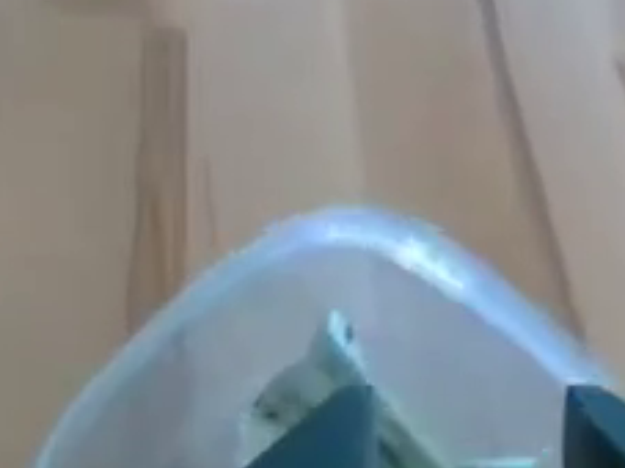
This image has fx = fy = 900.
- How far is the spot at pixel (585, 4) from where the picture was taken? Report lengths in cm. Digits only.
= 29.4
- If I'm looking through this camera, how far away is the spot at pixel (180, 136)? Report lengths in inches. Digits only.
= 8.9
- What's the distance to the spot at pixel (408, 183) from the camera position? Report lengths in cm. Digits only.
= 23.3
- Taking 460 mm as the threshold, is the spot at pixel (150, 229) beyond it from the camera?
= no
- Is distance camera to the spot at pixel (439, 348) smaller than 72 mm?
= no
